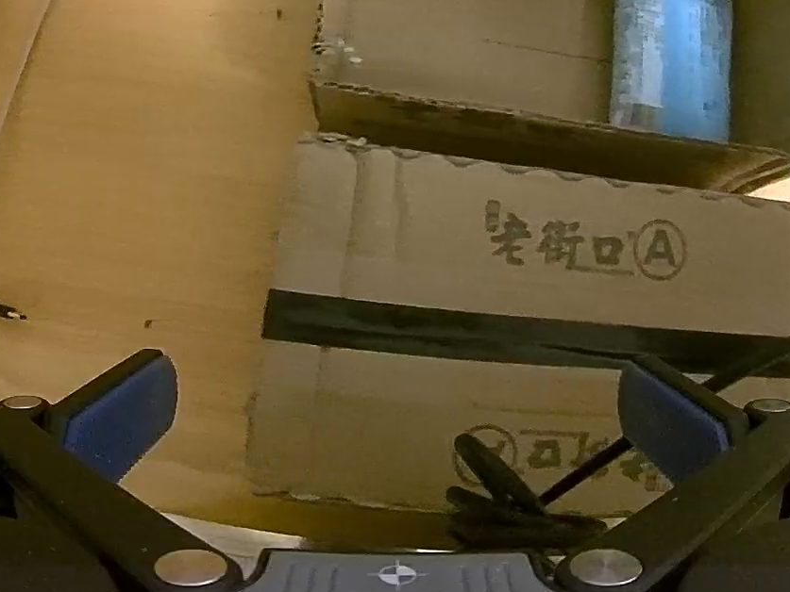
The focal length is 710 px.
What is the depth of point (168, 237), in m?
0.331
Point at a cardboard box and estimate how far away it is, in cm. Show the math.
Pixel: (445, 296)
Edges: (518, 467), (561, 174)
Span in the image = sqrt((561 - 518)^2 + (467 - 174)^2) = 296 px
Real span: about 11.1 cm
Distance = focal length * real span / span in the image = 710 * 11.1 / 296 = 26.6 cm
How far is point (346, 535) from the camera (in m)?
0.313
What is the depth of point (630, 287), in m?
0.256
